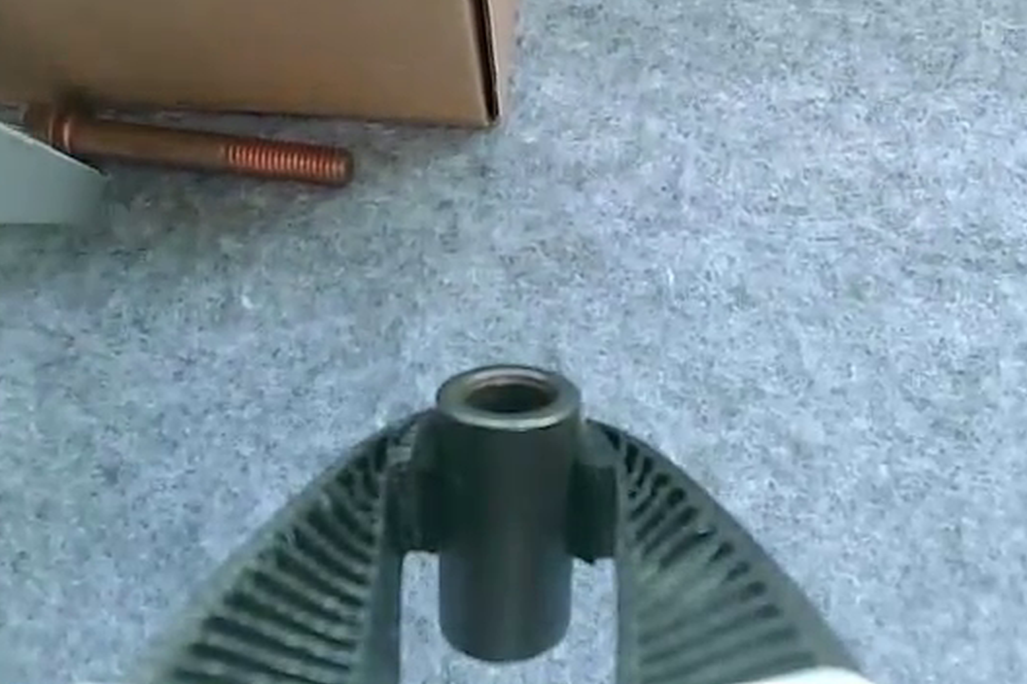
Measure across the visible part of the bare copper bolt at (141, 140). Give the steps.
Actual size ≈ 8.0 cm
Endpoints: (25, 121), (352, 176)
Apparent size = √((352 − 25)² + (176 − 121)²) = 332 px
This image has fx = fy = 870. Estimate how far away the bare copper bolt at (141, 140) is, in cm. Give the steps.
Distance from the camera = focal length × actual size ÷ apparent size = 870 × 8.0 ÷ 332 = 21.0 cm
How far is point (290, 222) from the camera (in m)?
0.216
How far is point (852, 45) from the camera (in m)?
0.227
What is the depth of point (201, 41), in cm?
18.7
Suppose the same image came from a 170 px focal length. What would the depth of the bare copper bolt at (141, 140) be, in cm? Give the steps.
Distance from the camera = focal length × actual size ÷ apparent size = 170 × 8.0 ÷ 332 = 4.1 cm
